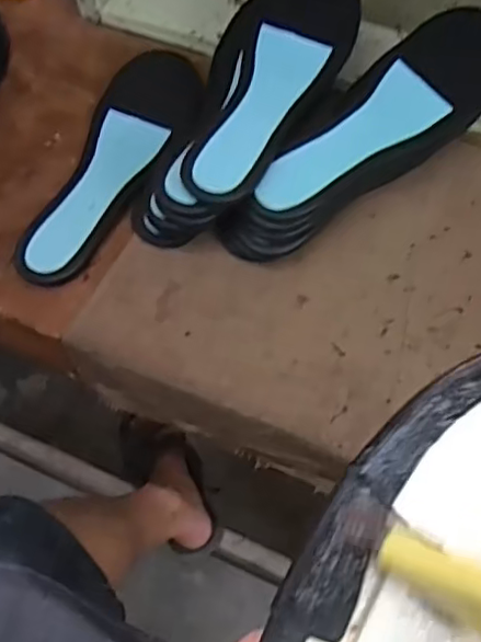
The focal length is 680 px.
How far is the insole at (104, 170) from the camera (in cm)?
53.6
